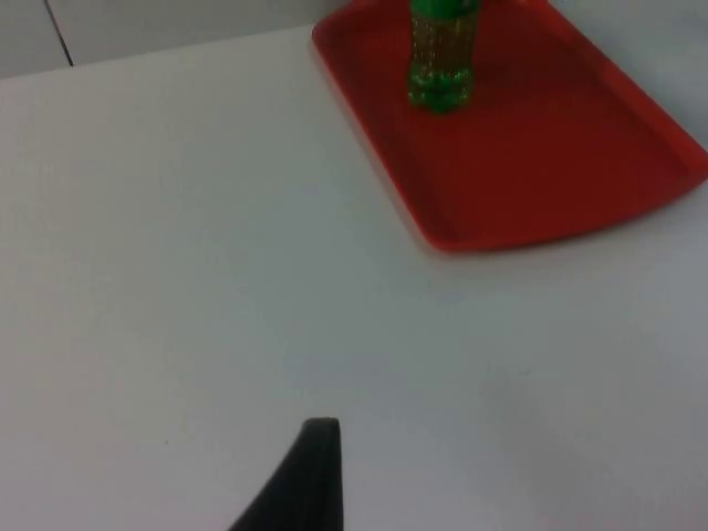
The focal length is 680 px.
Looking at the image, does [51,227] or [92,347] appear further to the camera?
[51,227]

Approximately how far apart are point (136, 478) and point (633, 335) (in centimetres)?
33.8

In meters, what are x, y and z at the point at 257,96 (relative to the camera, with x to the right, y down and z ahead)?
(-0.097, -0.174, 0.655)

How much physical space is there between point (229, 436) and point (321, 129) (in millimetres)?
308

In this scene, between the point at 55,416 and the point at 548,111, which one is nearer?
the point at 55,416

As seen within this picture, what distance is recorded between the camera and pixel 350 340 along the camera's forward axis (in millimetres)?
471

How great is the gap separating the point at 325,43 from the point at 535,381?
416 mm

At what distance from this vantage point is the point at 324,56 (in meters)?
0.67

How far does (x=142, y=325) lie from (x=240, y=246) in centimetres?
9.7

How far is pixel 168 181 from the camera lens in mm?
579

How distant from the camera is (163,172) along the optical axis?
0.59 meters

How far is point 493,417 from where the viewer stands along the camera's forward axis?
1.416 ft

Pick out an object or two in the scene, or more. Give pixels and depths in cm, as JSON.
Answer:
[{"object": "tray", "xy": [532, 166], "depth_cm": 57.8}]

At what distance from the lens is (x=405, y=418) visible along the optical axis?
0.43 metres

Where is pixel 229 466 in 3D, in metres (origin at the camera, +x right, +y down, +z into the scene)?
(-0.078, 0.115, 0.414)

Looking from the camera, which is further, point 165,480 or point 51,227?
point 51,227

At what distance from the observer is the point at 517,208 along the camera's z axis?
0.55 meters

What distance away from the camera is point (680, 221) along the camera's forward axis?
539 millimetres
